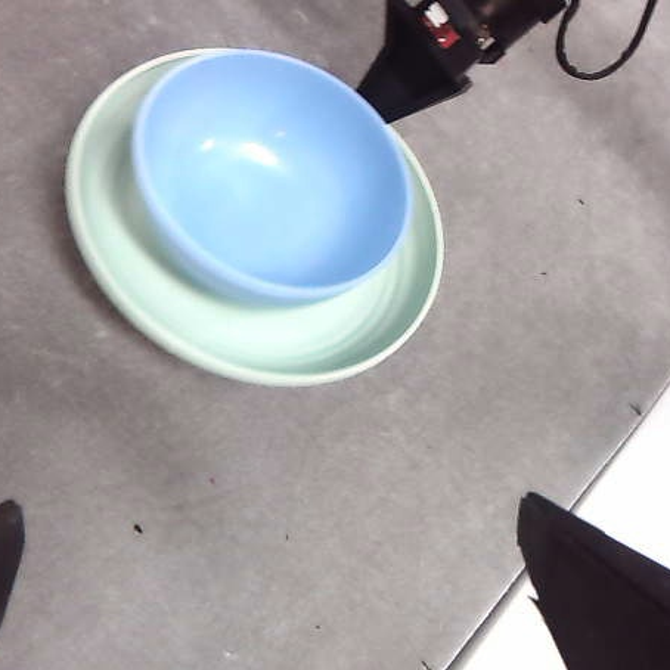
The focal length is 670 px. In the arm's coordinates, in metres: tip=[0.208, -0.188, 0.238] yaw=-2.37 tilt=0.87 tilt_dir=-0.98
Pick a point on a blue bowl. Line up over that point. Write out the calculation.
Blue bowl: pixel (270, 173)
Spot straight below the gripper: (180, 639)
Error right in the image: about 0.035 m
Error up in the image: about 0.255 m
Image right, in the arm's axes = (cos(yaw), sin(yaw)) = (cos(-2.37), sin(-2.37)) = (-0.717, -0.697)
Image up, in the arm's axes = (-sin(yaw), cos(yaw)) = (0.697, -0.717)
Move = error right * image right + error up * image up = 0.035 * (-0.717, -0.697) + 0.255 * (0.697, -0.717) = (0.153, -0.207) m
New position = tip + move = (0.208, -0.188) + (0.153, -0.207) = (0.361, -0.395) m
Distance to move = sqrt(0.153^2 + (-0.207)^2) = 0.257 m
Already lined up (within 0.02 m)? 0.257 >= 0.02, so no
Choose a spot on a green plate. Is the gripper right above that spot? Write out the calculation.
Green plate: pixel (319, 343)
Spot straight below the gripper: (180, 639)
Error right in the image: about 0.067 m
Error up in the image: about 0.155 m
Image right, in the arm's axes = (cos(yaw), sin(yaw)) = (cos(-2.37), sin(-2.37)) = (-0.717, -0.697)
Image up, in the arm's axes = (-sin(yaw), cos(yaw)) = (0.697, -0.717)
Move = error right * image right + error up * image up = 0.067 * (-0.717, -0.697) + 0.155 * (0.697, -0.717) = (0.060, -0.158) m
New position = tip + move = (0.208, -0.188) + (0.060, -0.158) = (0.268, -0.346) m
Distance to move = sqrt(0.060^2 + (-0.158)^2) = 0.169 m
Lined up (within 0.02 m)? 0.169 >= 0.02, so no
